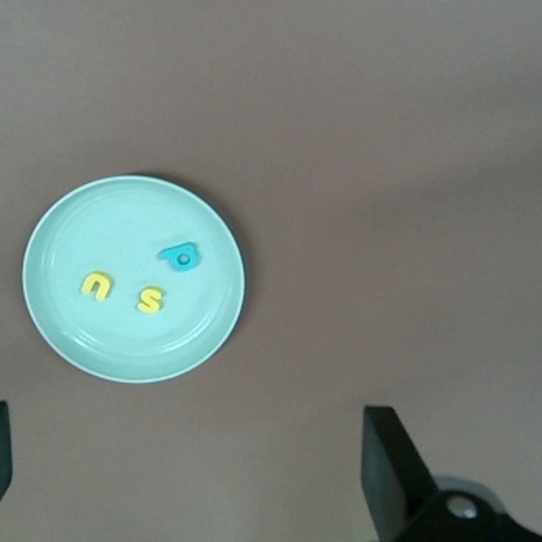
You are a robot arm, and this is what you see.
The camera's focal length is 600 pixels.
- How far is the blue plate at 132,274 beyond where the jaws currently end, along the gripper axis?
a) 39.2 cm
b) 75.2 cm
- a
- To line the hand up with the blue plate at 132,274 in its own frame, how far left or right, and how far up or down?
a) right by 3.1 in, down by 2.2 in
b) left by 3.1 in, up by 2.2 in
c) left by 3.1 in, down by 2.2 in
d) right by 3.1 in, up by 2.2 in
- c
